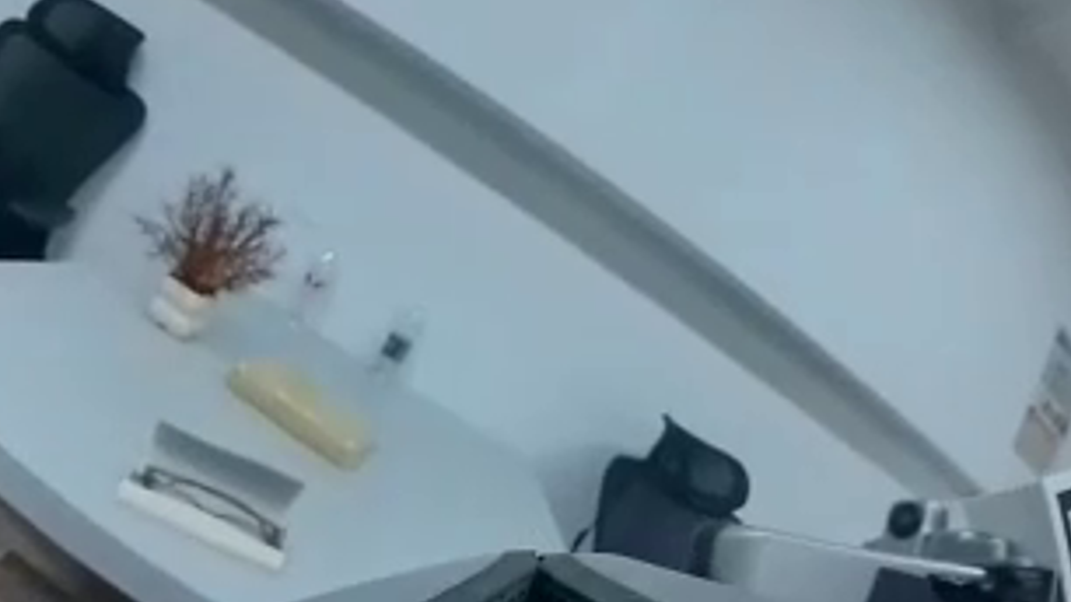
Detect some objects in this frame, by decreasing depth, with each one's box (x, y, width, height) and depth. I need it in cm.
- small glass bottle: [371, 308, 53, 70]; 134.7 cm
- small glass bottle: [294, 252, 42, 77]; 129.2 cm
- black office chair: [574, 416, 175, 158]; 124.6 cm
- yellow pouch: [228, 360, 146, 109]; 73.7 cm

